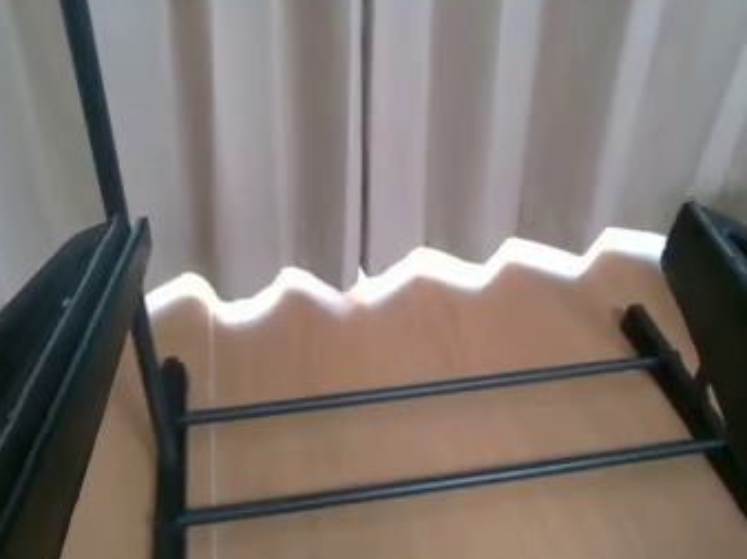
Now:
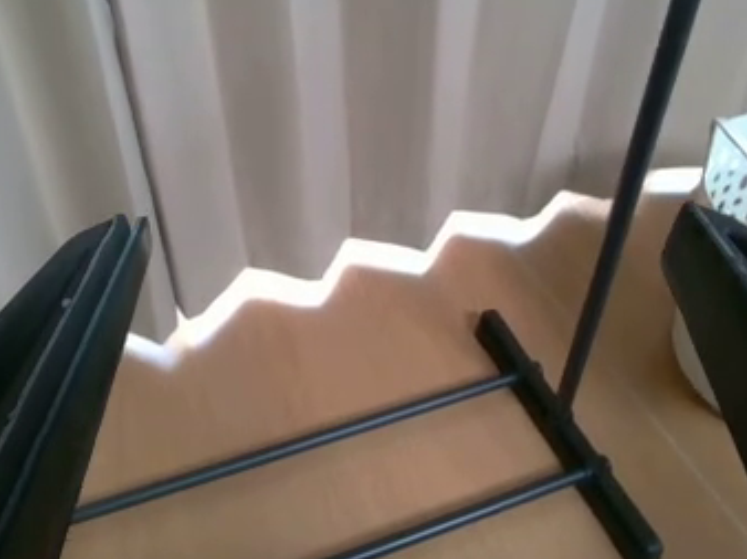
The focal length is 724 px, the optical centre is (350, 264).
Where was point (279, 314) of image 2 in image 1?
[443, 290]
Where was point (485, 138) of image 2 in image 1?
[645, 156]
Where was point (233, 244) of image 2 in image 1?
[414, 224]
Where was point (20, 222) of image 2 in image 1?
[257, 170]
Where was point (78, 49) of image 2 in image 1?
[335, 33]
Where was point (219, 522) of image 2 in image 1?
[385, 435]
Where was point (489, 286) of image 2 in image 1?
[638, 287]
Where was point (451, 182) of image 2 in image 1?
[613, 194]
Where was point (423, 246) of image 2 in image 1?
[580, 251]
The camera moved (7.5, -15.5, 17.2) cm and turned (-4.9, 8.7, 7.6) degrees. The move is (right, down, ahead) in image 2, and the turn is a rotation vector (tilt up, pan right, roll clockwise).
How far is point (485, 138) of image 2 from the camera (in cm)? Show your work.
Match in image 1: (645, 156)
Lens distortion: small
Corrected for the turn = (645, 156) rotated by (4.9, -8.7, -7.6) degrees = (508, 68)
Shift in y = 68 − 138 = -70 px
Pixels from centre = 68 − 264 = -196 px
Depth = (focal length × move down − pixels from centre × move ahead) ÷ shift = (724 × (-15.5) − (-196) × 17.2) ÷ (-70) = (-11222 − (-3371.2)) ÷ (-70) = -7850.8 ÷ (-70) = 112.2 cm
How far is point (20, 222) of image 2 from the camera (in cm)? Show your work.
Match in image 1: (257, 170)
Lens distortion: small
Corrected for the turn = (257, 170) rotated by (4.9, -8.7, -7.6) degrees = (124, 123)
Shift in x = 124 − 20 = 104 px
Pixels from centre = 124 − 350 = -226 px
Depth = (focal length × move right − pixels from centre × move ahead) ÷ shift = (724 × 7.5 − (-226) × 17.2) ÷ 104 = (5430 − (-3887.2)) ÷ 104 = 9317.2 ÷ 104 = 89.6 cm
